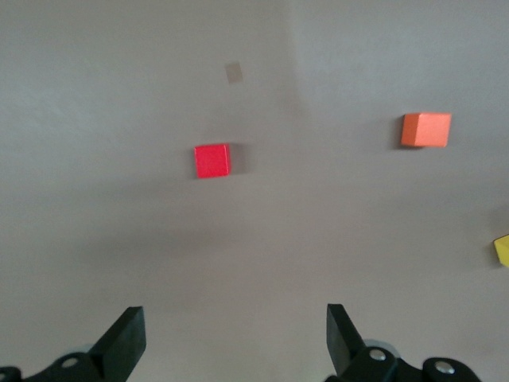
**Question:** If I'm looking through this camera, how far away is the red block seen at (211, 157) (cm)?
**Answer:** It's 47.2 cm away.

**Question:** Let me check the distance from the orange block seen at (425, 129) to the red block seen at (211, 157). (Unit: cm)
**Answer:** 32.6 cm

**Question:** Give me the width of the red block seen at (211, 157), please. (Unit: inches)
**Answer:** About 2.0 in across.

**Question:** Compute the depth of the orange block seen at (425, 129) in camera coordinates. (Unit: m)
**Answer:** About 0.461 m.

